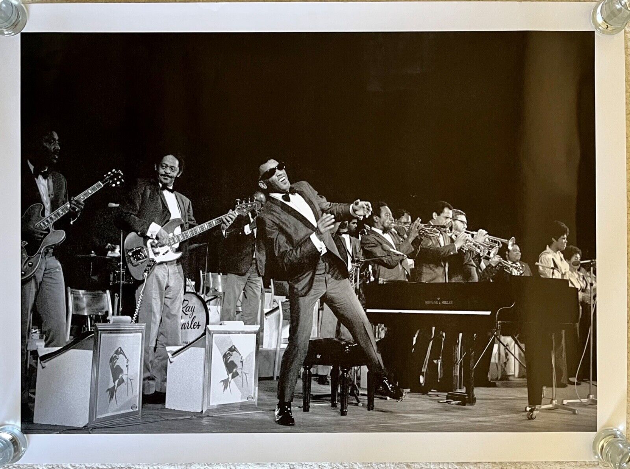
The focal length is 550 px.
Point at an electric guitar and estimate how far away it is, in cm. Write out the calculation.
Location: (156, 253)
Edges: (127, 261), (260, 202)
Apparent size = √((260 − 127)² + (261 − 202)²) = 145 px
Real size ≈ 97.8 cm
Distance from the camera = focal length × real size / apparent size = 550 × 97.8 / 145 = 371.0 cm
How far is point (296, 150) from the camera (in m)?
3.715
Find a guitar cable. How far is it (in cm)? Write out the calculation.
Location: (140, 299)
Edges: (133, 324), (147, 271)
Apparent size = √((147 − 133)² + (324 − 271)²) = 55 px
Real size ≈ 36.5 cm
Distance from the camera = focal length × real size / apparent size = 550 × 36.5 / 55 = 365.0 cm
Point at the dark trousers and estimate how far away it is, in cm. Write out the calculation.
Location: (303, 324)
Edges: (280, 399), (348, 280)
Apparent size = √((348 − 280)² + (399 − 280)²) = 137 px
Real size ≈ 93.3 cm
Distance from the camera = focal length × real size / apparent size = 550 × 93.3 / 137 = 374.6 cm
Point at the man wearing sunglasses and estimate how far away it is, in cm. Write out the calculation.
Location: (310, 272)
Edges: (283, 163), (293, 423)
Apparent size = √((293 − 283)² + (423 − 163)²) = 260 px
Real size ≈ 176.9 cm
Distance from the camera = focal length × real size / apparent size = 550 × 176.9 / 260 = 374.2 cm
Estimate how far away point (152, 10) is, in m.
3.744
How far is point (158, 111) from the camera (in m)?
3.725
